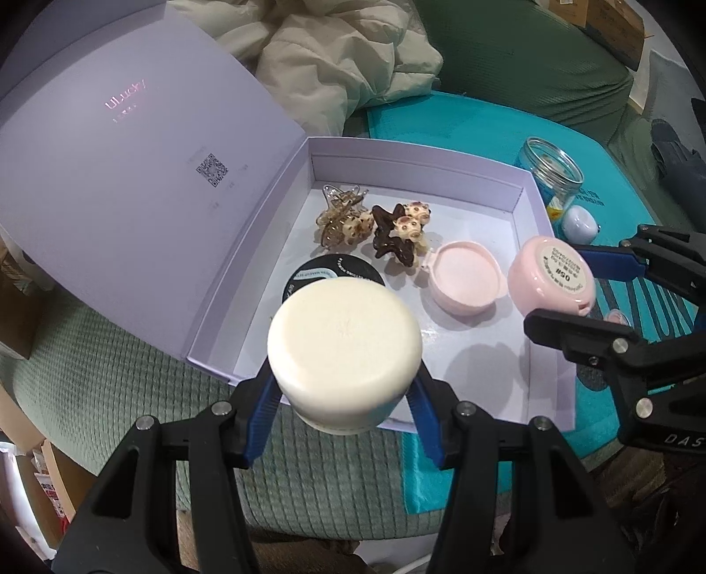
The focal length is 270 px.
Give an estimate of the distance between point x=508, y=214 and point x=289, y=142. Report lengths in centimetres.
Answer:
That's roughly 22.3 cm.
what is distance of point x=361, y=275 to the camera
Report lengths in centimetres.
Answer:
Somewhere near 17.3 cm.
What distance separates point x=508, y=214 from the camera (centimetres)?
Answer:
The depth is 23.5 cm.
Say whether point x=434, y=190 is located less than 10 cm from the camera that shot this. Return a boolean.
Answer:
false
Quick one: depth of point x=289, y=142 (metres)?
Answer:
Looks like 0.210 m.
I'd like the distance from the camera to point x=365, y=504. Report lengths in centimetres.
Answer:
Its depth is about 13.0 cm.
